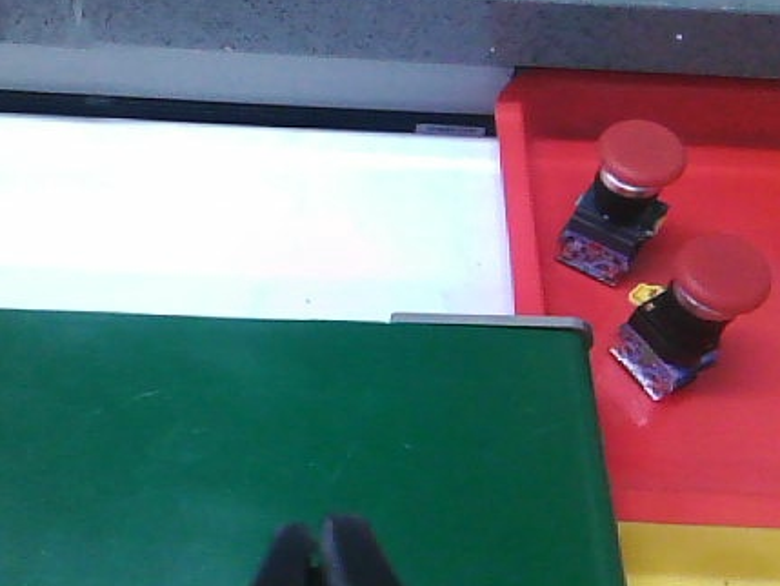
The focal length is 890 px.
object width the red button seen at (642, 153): 1.4 inches
